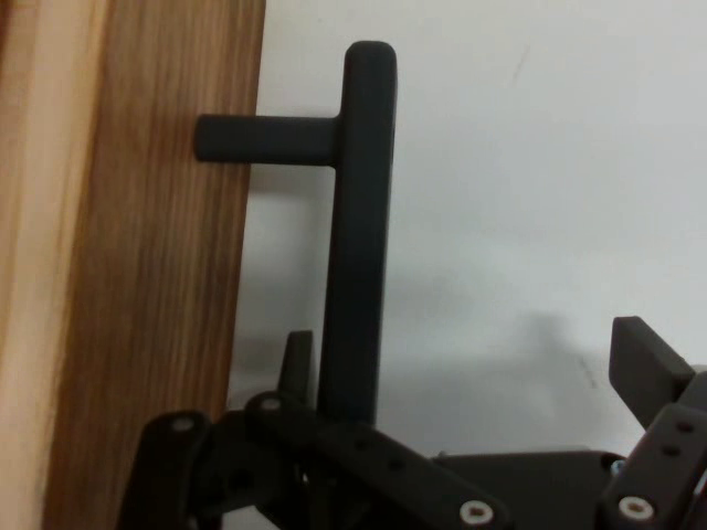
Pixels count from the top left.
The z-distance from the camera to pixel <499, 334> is 22.8cm.
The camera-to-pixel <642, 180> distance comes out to 23.0cm.
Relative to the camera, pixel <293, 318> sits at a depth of 23.9cm.
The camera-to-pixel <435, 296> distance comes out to 23.3cm.
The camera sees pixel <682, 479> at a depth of 9.8cm.
